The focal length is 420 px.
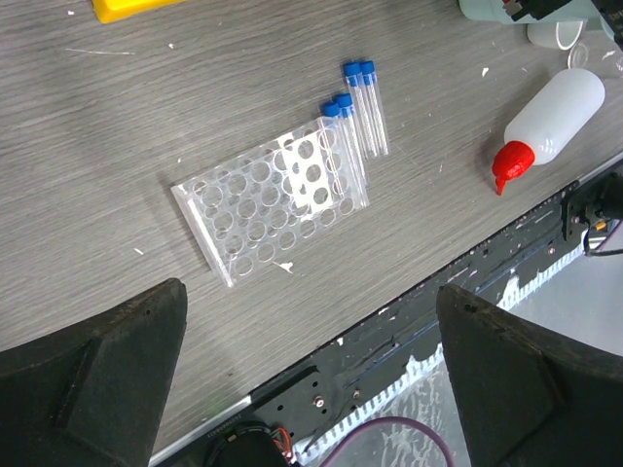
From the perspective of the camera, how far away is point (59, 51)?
0.239m

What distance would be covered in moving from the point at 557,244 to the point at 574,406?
1.986 ft

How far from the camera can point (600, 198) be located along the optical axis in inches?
23.50

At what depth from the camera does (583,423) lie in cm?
6.6

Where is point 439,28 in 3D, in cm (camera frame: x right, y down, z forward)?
(11.5, -18.4, 37.5)

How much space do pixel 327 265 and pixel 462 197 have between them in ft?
0.595

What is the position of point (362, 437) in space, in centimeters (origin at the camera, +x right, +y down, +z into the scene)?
(5.9, 23.5, 48.1)

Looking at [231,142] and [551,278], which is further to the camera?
[551,278]

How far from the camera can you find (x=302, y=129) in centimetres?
32.8

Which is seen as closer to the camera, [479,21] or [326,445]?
[479,21]

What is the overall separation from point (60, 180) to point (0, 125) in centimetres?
4.2

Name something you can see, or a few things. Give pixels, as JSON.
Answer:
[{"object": "clear rack", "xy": [270, 199]}]

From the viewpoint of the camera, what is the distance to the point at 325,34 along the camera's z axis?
320 millimetres

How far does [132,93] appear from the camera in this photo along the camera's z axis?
0.265m

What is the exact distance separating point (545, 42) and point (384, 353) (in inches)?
14.47

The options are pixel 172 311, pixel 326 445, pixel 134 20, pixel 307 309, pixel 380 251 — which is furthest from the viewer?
pixel 326 445

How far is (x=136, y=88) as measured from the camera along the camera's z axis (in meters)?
0.265

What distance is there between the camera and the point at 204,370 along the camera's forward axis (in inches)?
13.82
